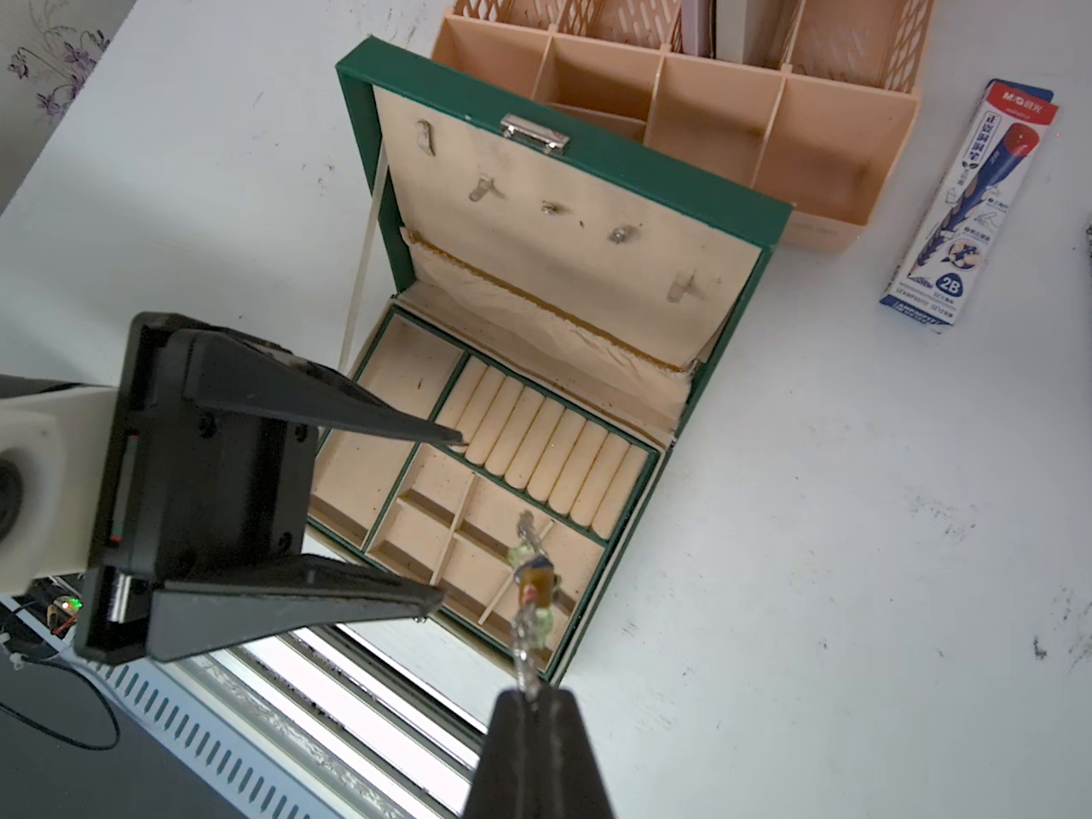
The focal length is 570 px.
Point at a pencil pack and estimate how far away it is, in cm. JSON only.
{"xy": [967, 203], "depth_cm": 41.9}
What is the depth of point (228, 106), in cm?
54.6
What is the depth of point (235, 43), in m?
0.558
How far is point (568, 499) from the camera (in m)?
0.385
